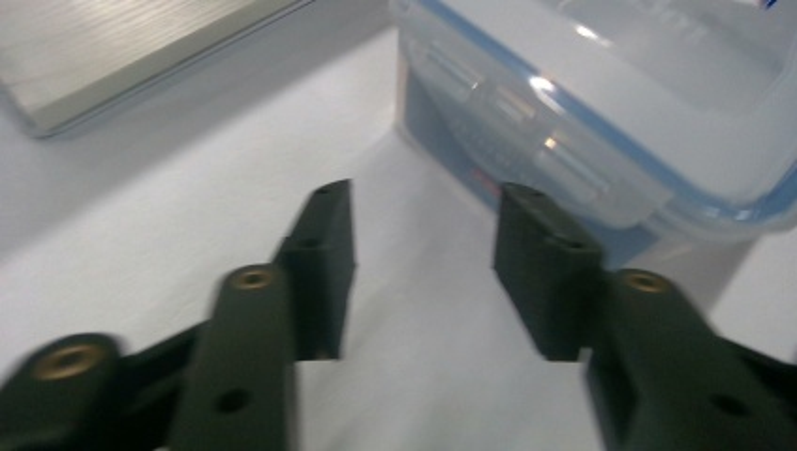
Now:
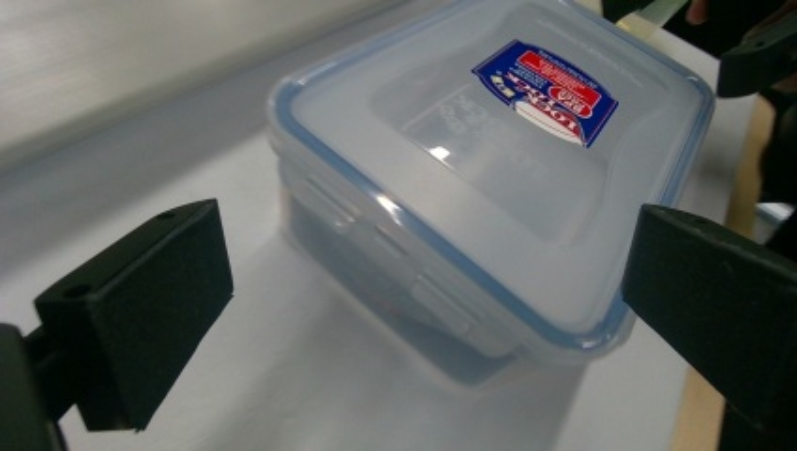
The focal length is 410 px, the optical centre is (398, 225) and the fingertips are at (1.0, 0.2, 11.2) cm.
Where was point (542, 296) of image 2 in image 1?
[689, 162]
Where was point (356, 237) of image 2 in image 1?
[477, 105]
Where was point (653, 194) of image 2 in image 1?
out of view
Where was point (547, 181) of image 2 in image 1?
[717, 52]
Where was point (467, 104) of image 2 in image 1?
out of view
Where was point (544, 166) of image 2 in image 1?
[713, 37]
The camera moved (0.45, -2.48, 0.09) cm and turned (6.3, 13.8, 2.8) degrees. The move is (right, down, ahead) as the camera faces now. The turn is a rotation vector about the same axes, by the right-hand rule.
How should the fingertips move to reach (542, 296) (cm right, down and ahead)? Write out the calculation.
In image 1: (689, 162)
Lens distortion: small
Without the rotation = (689, 162) rotated by (-6.3, -13.8, -2.8) degrees = (556, 203)
Shift in y = 203 - 296 = -93 px
Pixels from centre = 203 - 225 = -22 px
Depth = (focal length * move down - pixels from centre * move ahead) / shift = (410 * (-2.48) - (-22) * 0.09) / (-93) = (-1016.8 - (-1.98)) / (-93) = -1014.82 / (-93) = 10.9 cm
Right of the camera = (x - centre x) * depth / focal length = (542 - 398) * 10.9 / 410 = 3.8 cm
Down from the camera = (y - centre y) * depth / focal length = (296 - 225) * 10.9 / 410 = 1.9 cm
Offset = (right, down, depth) - fingertips = (3.8, 1.9, 10.9) - (1.0, 0.2, 11.2) = (2.8, 1.7, -0.3) cm
Would the fingertips close on that exact spot? maybe
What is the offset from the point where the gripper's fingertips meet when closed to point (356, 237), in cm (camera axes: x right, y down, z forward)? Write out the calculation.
In image 1: (477, 105)
Lens distortion: small
Without the rotation = (477, 105) rotated by (-6.3, -13.8, -2.8) degrees = (372, 153)
Shift in y = 153 - 237 = -84 px
Pixels from centre = 153 - 225 = -72 px
Depth = (focal length * move down - pixels from centre * move ahead) / shift = (410 * (-2.48) - (-72) * 0.09) / (-84) = (-1016.8 - (-6.48)) / (-84) = -1010.32 / (-84) = 12.0 cm
Right of the camera = (x - centre x) * depth / focal length = (356 - 398) * 12.0 / 410 = -1.2 cm
Down from the camera = (y - centre y) * depth / focal length = (237 - 225) * 12.0 / 410 = 0.4 cm
Offset = (right, down, depth) - fingertips = (-1.2, 0.4, 12.0) - (1.0, 0.2, 11.2) = (-2.2, 0.2, 0.8) cm
Would the fingertips close on that exact spot? maybe
